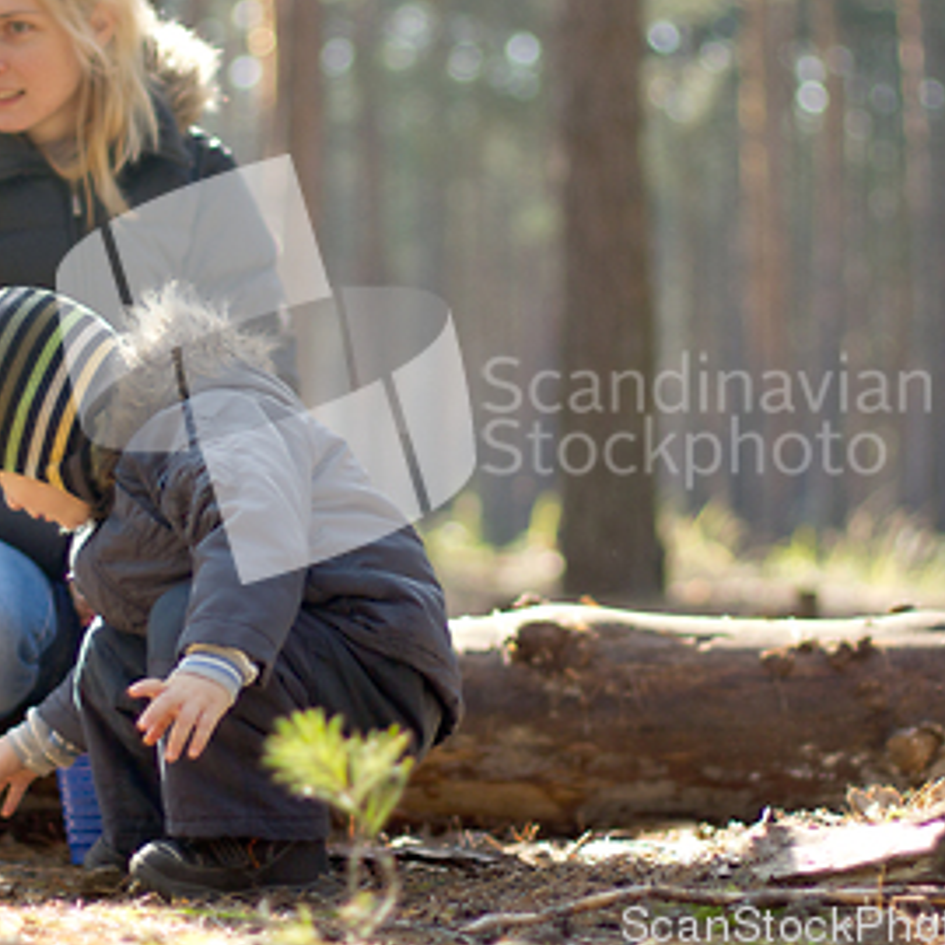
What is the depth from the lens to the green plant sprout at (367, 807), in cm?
153.3
